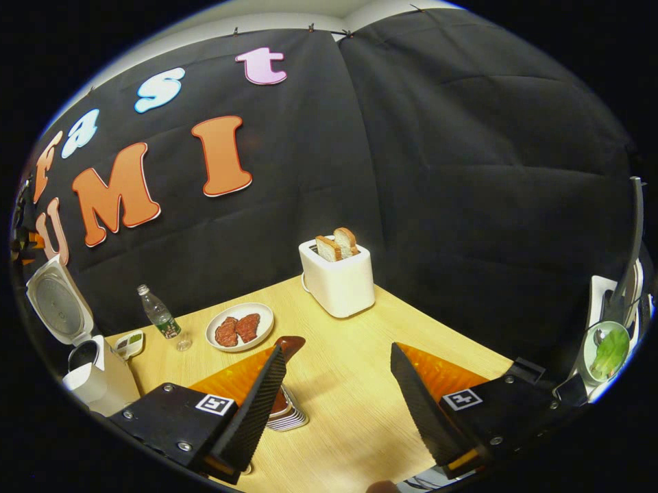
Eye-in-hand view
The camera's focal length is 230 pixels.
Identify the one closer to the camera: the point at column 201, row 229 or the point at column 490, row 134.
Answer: The point at column 490, row 134.
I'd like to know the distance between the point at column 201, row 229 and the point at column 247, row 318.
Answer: About 0.352 meters.
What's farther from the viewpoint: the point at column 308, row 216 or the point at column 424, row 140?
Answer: The point at column 308, row 216.
